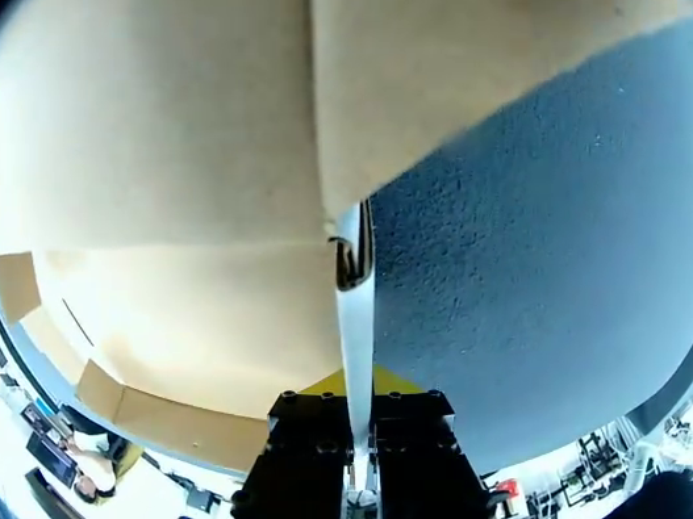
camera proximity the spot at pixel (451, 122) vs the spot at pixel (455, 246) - The spot at pixel (451, 122)
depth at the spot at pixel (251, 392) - 12 centimeters
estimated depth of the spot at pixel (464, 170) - 8 centimeters
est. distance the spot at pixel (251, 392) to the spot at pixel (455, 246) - 12 centimeters
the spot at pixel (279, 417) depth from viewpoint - 7 centimeters
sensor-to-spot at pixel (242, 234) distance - 9 centimeters
